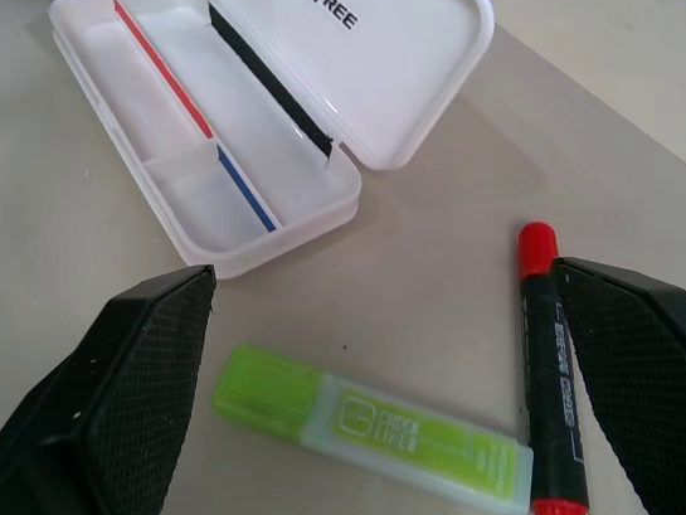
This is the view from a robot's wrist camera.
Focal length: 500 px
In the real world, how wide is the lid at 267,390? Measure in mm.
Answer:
35mm
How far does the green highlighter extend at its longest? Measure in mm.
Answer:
118mm
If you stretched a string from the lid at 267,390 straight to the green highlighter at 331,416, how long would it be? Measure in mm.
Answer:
25mm
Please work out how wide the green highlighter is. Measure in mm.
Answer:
27mm
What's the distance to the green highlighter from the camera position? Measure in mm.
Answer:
181mm
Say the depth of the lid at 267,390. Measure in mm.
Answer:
180mm
